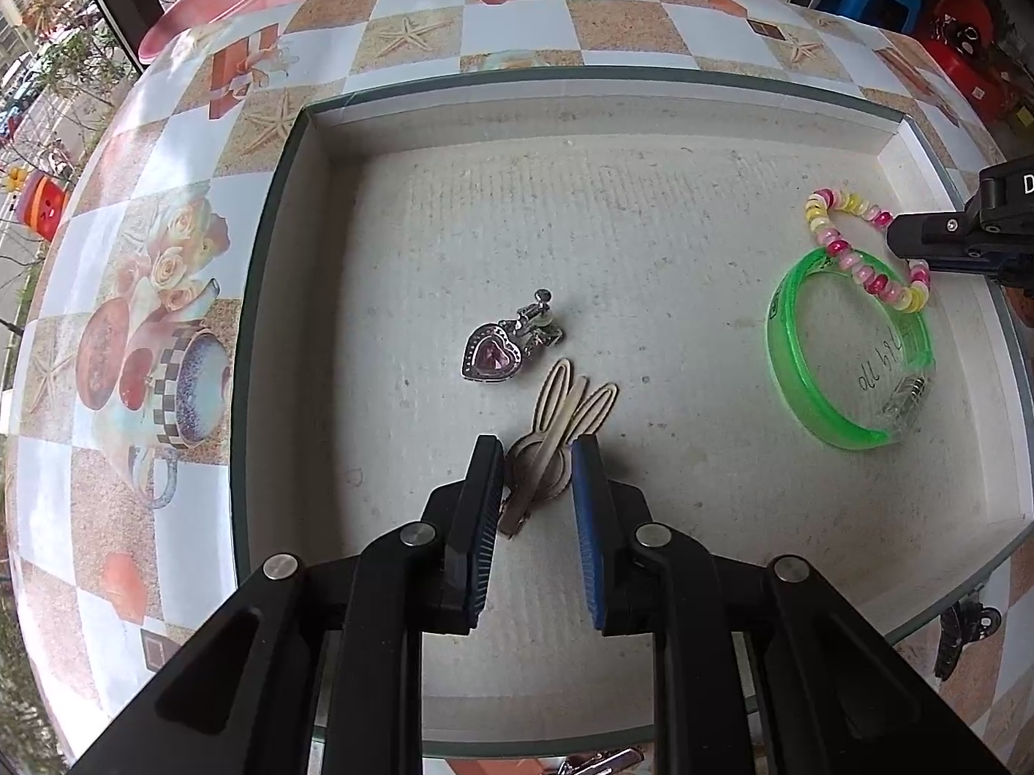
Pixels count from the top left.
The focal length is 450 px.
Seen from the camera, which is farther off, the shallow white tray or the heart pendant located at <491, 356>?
The shallow white tray
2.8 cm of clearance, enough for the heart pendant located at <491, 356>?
Yes
